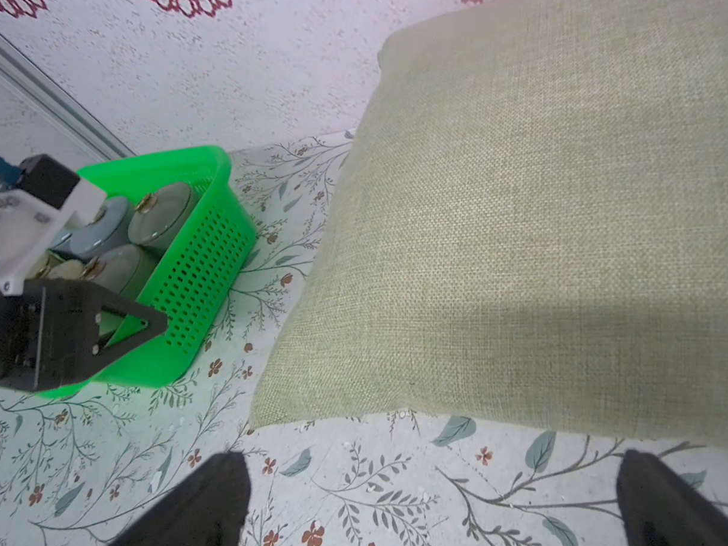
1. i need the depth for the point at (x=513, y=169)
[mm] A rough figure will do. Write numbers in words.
two hundred ten millimetres
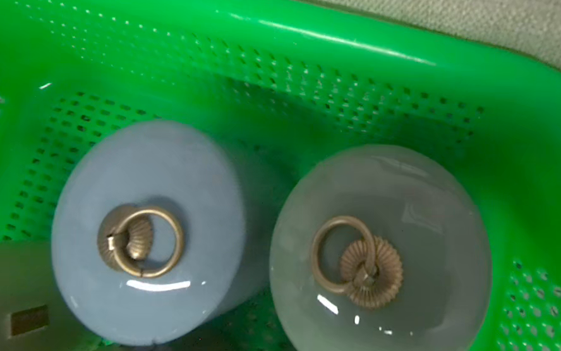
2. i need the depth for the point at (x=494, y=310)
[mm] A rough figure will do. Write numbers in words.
two hundred nine millimetres
